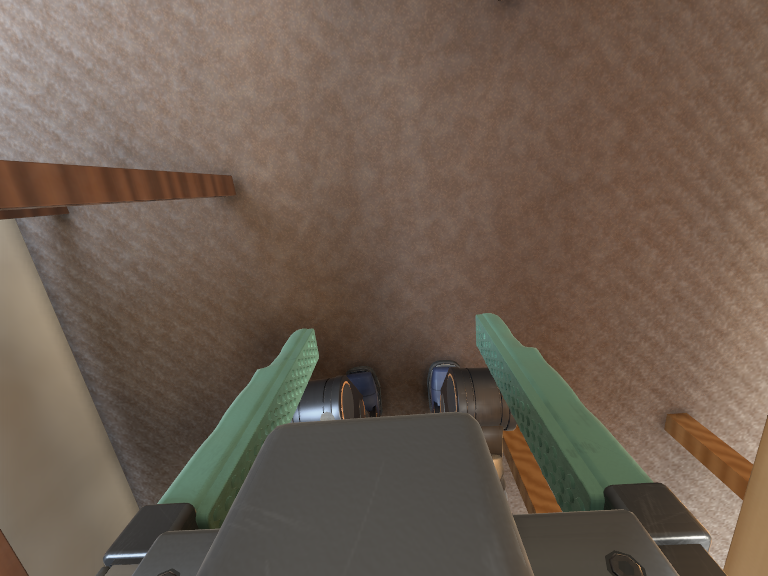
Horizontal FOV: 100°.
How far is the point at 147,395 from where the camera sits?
1.060 meters

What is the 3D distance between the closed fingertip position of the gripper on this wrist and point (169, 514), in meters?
0.113

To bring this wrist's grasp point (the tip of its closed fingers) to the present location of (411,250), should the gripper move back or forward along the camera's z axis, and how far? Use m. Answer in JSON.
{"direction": "forward", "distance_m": 0.726}

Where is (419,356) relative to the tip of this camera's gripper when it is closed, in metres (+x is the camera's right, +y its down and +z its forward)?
(0.102, 0.183, 0.821)

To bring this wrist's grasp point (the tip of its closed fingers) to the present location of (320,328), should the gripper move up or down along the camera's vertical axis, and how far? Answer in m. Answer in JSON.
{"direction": "down", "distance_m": 0.096}

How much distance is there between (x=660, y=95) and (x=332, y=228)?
0.848 meters

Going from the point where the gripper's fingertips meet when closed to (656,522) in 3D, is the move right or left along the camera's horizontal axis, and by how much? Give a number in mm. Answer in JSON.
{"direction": "right", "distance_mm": 43}

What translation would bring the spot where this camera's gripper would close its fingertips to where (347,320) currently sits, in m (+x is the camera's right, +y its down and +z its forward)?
(-0.113, 0.071, 0.793)

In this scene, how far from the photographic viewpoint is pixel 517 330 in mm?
953

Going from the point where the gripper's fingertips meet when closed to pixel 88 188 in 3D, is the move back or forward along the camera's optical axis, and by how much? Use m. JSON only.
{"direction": "forward", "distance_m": 0.280}

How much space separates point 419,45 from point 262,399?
88.3 centimetres

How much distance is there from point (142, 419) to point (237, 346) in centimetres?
45.3

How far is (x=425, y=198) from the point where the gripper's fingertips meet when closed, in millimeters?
738

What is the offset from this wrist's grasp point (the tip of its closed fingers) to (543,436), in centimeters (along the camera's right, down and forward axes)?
(3.8, 1.6, -7.8)

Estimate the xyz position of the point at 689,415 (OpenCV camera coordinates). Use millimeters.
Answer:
(941, 393, 1005)

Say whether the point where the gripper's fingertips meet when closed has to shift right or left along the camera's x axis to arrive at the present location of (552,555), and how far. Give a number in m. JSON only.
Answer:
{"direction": "right", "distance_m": 0.019}

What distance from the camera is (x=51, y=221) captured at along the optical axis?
0.899 meters

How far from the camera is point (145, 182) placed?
0.550 meters

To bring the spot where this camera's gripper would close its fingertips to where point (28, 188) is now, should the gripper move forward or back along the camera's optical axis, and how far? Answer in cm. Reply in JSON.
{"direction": "forward", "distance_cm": 20.7}

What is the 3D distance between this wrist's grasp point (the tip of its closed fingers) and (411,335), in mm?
813
